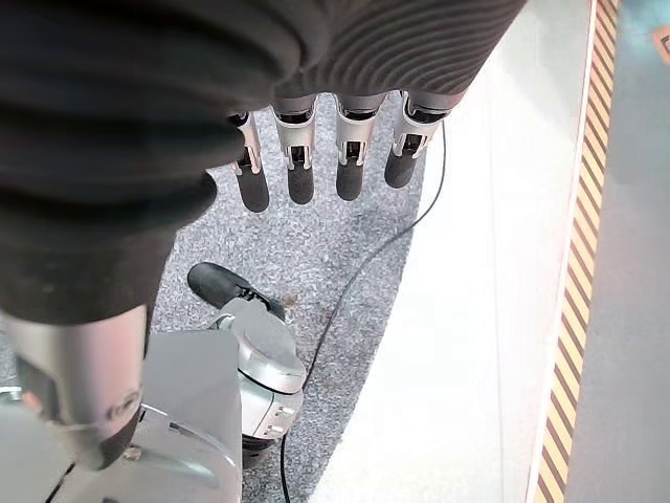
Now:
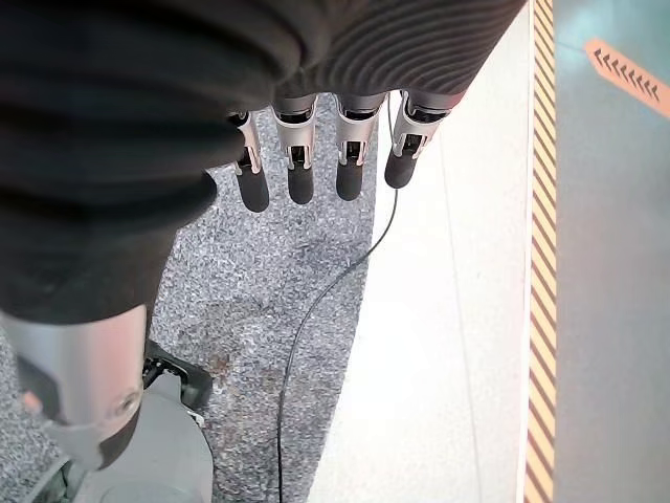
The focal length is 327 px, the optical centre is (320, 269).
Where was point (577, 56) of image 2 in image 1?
[641, 40]
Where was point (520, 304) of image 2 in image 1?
[555, 279]
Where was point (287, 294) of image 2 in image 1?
[343, 253]
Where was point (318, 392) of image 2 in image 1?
[365, 332]
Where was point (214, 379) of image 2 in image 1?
[286, 312]
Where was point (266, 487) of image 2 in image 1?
[322, 397]
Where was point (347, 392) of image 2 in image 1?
[388, 335]
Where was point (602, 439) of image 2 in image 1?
[626, 410]
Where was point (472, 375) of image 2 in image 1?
[501, 336]
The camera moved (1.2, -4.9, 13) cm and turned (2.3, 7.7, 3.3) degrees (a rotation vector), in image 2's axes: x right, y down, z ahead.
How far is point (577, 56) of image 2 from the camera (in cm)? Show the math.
Match in image 1: (641, 40)
Lens distortion: too large to triangulate
Estimated depth ≈ 105.1 cm
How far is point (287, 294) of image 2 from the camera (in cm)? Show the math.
Match in image 1: (343, 253)
Lens distortion: small
Corrected for the turn = (343, 253) rotated by (-2.3, -7.7, -3.3) degrees = (298, 266)
Parallax in y = 266 - 294 = -28 px
Pixels from centre = 266 - 269 = -3 px
Depth = (focal length * move down - pixels from centre * move ahead) / parallax = (327 * (-4.9) - (-3) * 13) / (-28) = (-1602.3 - (-39)) / (-28) = -1563.3 / (-28) = 55.8 cm
